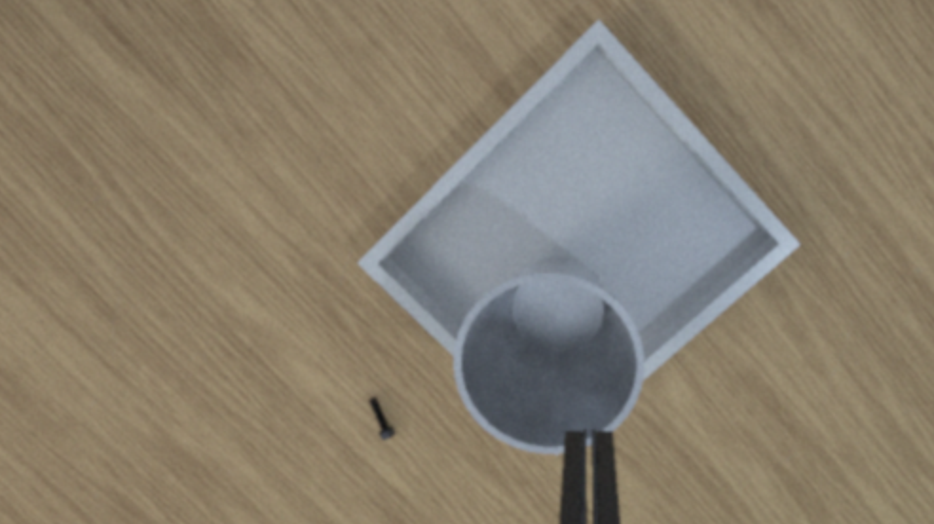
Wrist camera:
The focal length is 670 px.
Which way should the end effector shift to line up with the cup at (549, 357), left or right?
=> Left.
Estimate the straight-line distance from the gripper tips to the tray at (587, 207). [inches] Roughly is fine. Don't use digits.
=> Nine inches.
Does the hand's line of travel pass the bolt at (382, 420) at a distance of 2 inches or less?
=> No.
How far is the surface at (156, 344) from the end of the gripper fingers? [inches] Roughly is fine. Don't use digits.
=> Thirteen inches.
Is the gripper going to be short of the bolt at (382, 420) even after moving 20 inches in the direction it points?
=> No.
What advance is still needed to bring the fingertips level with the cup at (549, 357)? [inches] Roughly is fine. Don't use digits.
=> Eight inches.
